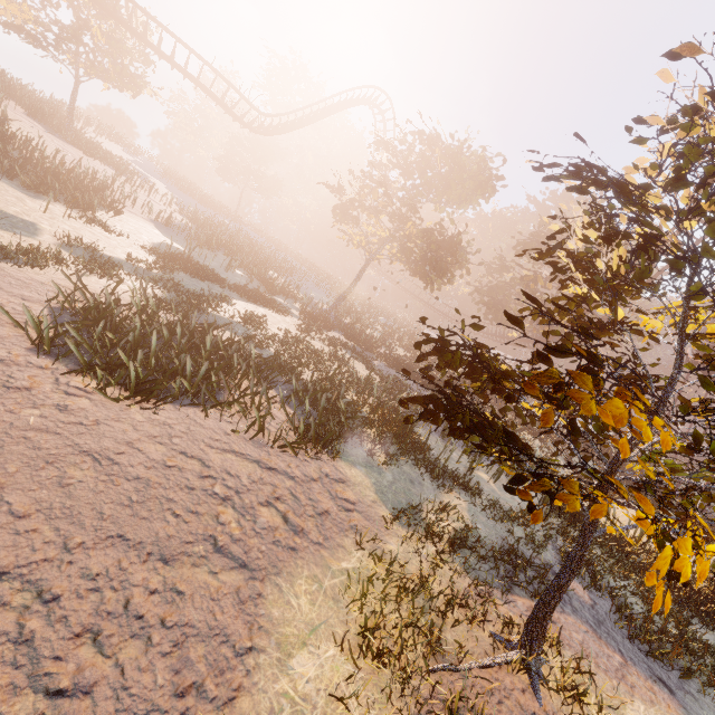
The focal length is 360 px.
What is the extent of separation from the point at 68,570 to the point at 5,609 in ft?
1.70

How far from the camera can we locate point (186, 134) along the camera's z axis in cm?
5281

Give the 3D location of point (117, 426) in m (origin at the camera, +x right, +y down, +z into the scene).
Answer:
(-3.71, 1.06, 5.53)

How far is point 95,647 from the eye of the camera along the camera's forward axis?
3154 mm

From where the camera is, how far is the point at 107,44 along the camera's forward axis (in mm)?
24469

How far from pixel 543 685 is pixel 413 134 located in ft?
84.6

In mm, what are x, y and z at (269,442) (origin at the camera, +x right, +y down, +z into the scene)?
(-1811, 1765, 7383)

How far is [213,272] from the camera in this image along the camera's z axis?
754 inches

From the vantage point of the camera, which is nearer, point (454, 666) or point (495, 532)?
point (454, 666)

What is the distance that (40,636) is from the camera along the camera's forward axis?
9.84 ft

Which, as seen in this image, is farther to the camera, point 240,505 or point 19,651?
point 240,505

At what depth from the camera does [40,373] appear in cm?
580

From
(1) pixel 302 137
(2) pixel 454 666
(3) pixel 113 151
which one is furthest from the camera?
(1) pixel 302 137

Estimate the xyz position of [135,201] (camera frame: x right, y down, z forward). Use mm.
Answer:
(-13288, -9339, 21422)

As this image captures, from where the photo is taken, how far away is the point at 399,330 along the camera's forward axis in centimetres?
3872

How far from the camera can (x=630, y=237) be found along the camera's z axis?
13.1ft

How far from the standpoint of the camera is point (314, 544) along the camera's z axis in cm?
567

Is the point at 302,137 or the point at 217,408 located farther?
the point at 302,137

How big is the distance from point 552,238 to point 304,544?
19.4 ft

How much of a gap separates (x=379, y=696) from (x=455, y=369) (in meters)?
3.95

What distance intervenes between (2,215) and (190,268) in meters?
6.89

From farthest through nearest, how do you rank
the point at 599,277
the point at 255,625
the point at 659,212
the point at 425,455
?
the point at 425,455, the point at 599,277, the point at 255,625, the point at 659,212

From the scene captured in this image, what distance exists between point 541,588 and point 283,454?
19.5 ft
